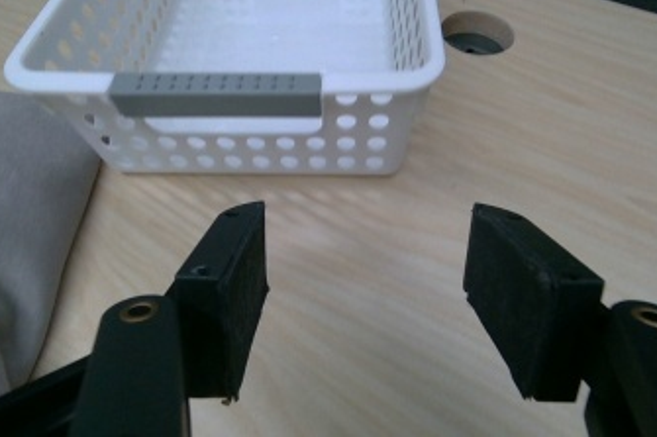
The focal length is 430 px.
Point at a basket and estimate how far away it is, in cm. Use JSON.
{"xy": [324, 30], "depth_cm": 28.9}
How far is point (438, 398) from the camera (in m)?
0.166
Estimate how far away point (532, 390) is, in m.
0.075
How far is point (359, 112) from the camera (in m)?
0.173
